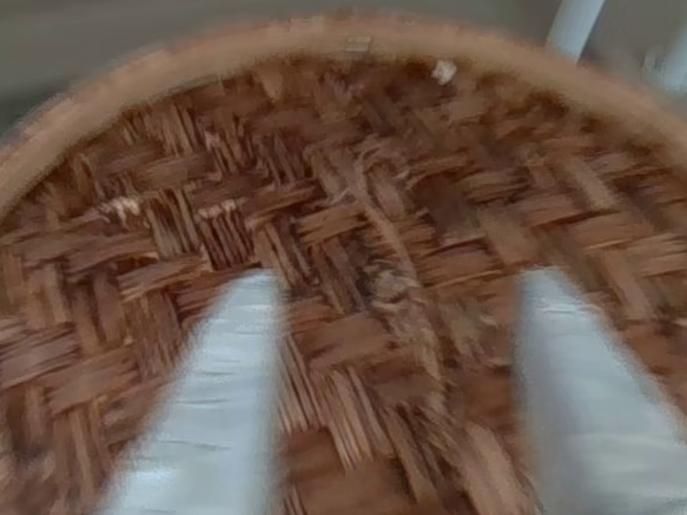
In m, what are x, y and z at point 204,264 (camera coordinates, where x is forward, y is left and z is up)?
(0.228, 0.042, -0.002)

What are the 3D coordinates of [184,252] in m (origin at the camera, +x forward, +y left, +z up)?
(0.228, 0.048, 0.001)

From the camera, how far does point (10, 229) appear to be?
22.2 centimetres

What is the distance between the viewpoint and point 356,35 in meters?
0.278

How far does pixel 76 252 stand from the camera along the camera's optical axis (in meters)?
0.221

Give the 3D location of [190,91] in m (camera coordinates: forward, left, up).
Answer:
(0.262, 0.052, 0.056)

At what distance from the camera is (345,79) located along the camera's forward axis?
278mm

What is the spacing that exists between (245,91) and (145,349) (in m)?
0.104

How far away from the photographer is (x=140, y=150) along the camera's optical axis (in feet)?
0.807

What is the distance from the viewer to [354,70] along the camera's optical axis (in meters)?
0.279

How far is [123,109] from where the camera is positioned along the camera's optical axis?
25.2 cm

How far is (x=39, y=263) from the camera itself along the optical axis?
21.8 centimetres

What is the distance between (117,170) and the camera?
240mm
